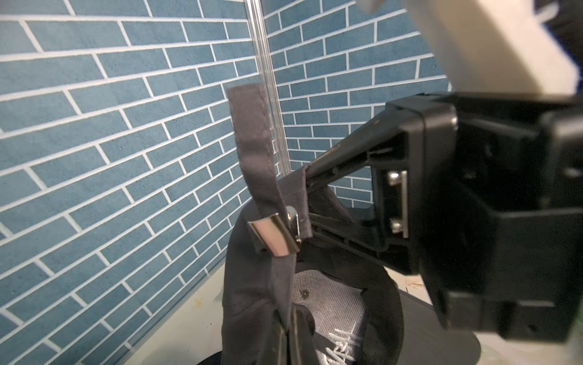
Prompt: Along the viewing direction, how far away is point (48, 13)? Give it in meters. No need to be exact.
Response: approx. 0.31 m

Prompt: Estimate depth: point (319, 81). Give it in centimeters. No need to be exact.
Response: approx. 59 cm

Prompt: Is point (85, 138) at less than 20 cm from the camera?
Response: no

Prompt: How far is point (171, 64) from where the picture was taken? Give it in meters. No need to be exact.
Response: approx. 0.45 m

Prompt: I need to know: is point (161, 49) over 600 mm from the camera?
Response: no

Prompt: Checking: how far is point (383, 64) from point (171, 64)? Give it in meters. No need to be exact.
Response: approx. 0.49 m

